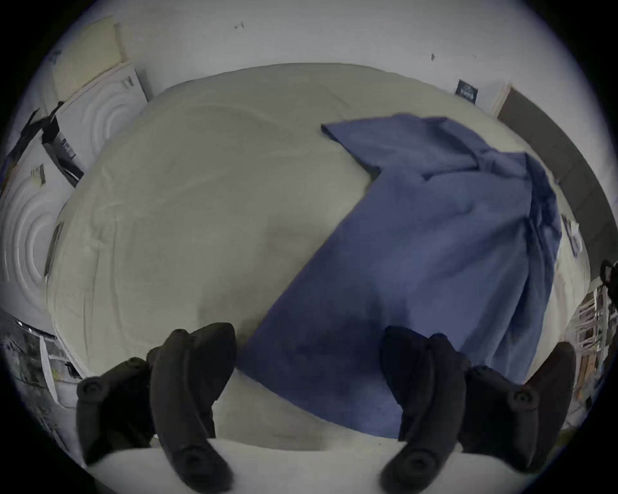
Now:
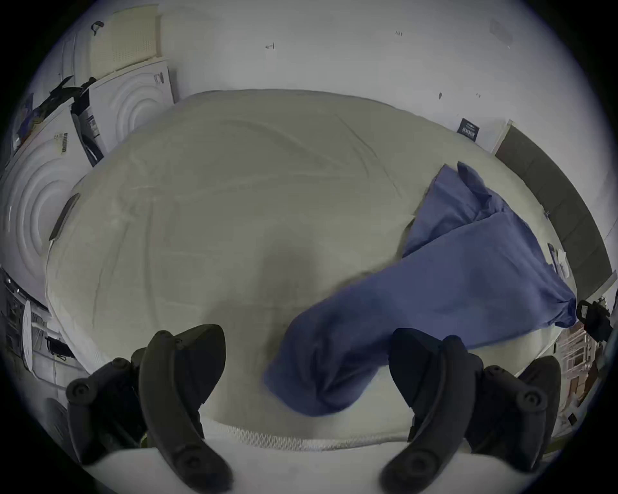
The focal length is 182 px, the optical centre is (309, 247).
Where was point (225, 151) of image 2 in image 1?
[185, 146]
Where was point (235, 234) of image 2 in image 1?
[188, 251]
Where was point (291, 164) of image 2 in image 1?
[255, 145]
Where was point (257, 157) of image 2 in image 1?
[217, 145]
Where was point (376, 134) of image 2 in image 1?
[362, 97]
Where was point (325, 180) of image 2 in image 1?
[297, 159]
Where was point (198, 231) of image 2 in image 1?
[153, 250]
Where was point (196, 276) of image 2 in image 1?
[155, 306]
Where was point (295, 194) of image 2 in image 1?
[257, 184]
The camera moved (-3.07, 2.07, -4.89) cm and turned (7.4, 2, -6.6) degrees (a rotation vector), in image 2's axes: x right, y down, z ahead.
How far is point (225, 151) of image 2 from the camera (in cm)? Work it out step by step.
Same point in image 1: (185, 146)
Lens distortion: too large to triangulate
Depth ≈ 26.5 cm
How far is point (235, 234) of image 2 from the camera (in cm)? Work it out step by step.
Same point in image 1: (188, 251)
Lens distortion: too large to triangulate
Depth ≈ 17.6 cm
